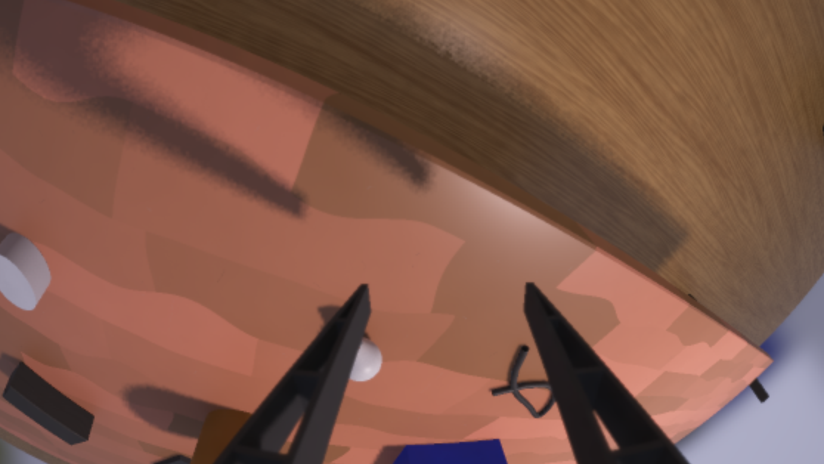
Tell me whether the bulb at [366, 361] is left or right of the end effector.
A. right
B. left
B
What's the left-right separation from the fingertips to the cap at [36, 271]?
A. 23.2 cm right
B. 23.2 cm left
B
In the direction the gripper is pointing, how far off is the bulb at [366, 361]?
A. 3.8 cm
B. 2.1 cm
A
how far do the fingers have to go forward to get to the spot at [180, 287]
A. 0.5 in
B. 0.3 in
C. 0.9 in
C
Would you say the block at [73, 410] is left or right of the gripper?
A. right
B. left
B
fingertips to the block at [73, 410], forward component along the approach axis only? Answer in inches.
0.4 in
